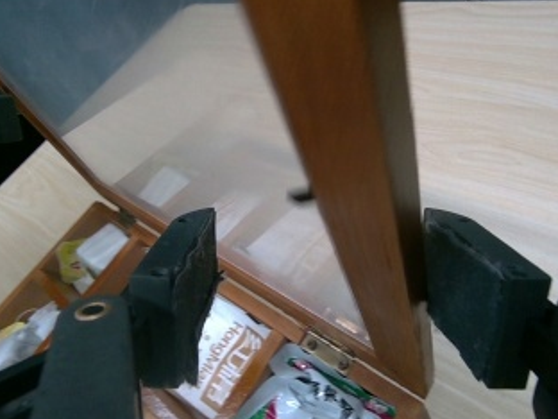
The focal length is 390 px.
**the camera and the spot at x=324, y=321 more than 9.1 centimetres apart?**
yes

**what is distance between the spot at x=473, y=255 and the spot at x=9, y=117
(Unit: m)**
0.220 metres

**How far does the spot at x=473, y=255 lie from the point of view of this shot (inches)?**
2.9 inches

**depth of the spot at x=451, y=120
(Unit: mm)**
276 millimetres

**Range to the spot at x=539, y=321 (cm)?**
6.6 centimetres

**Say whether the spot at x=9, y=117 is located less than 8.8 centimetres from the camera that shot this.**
no

